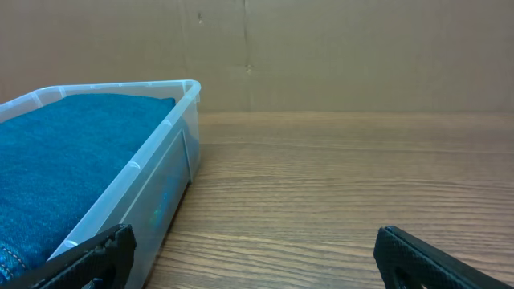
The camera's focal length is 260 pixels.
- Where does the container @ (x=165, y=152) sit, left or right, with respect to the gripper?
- Left
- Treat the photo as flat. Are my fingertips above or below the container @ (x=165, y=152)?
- Below
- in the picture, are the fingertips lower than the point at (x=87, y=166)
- Yes
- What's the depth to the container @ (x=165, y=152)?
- About 285 mm
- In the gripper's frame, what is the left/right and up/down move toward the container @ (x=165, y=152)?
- Left 99 mm / down 57 mm
